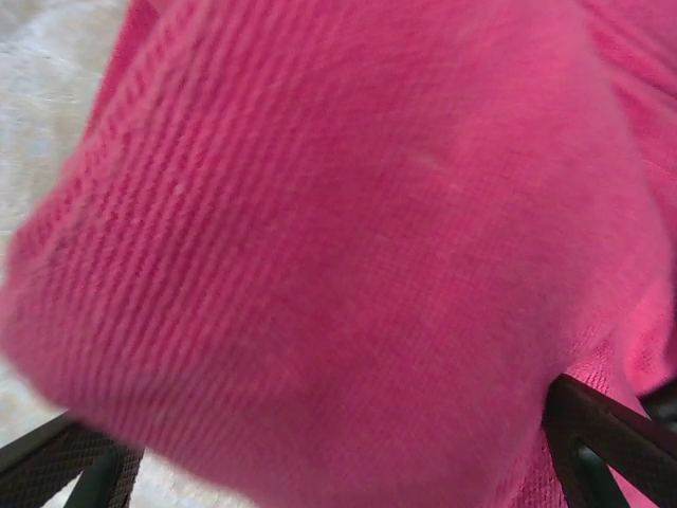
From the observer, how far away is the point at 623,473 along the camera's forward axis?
0.225ft

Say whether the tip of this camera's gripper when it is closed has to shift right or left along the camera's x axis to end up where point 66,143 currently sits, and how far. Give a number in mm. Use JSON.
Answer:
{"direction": "left", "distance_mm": 78}

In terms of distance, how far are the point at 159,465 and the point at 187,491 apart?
1.6 centimetres

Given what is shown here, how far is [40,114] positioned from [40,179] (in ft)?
0.06

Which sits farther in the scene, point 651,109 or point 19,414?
point 19,414

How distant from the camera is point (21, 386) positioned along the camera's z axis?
139mm

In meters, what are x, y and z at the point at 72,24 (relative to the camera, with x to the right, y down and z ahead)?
(-0.069, -0.061, 0.107)

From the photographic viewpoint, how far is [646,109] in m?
0.11

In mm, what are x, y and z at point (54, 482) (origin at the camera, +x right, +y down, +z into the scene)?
(-46, 37, 67)

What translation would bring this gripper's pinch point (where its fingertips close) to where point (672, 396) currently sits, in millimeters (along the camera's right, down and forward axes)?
(99, 8, 27)

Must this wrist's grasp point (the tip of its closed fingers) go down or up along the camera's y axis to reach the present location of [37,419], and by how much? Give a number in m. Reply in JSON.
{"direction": "down", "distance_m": 0.024}

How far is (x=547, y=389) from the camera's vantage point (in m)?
0.09

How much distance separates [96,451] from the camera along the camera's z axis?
7.9 cm

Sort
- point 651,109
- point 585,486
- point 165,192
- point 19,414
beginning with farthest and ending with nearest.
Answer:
1. point 19,414
2. point 651,109
3. point 585,486
4. point 165,192

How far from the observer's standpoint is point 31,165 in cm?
11.7

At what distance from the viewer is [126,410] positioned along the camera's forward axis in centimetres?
6.6

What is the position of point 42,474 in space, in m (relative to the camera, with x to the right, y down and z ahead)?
(-0.046, 0.034, 0.065)

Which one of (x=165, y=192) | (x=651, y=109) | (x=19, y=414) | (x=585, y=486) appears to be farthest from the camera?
(x=19, y=414)

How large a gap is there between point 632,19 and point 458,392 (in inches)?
4.15

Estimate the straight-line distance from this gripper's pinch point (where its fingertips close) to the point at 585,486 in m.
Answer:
0.05

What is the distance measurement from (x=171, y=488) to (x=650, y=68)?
208 millimetres

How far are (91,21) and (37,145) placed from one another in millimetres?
37

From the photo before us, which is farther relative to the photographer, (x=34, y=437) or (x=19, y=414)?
(x=19, y=414)

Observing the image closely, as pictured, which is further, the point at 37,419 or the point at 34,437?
the point at 37,419

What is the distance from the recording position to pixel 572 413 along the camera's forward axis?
0.270ft

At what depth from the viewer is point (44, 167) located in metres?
0.12
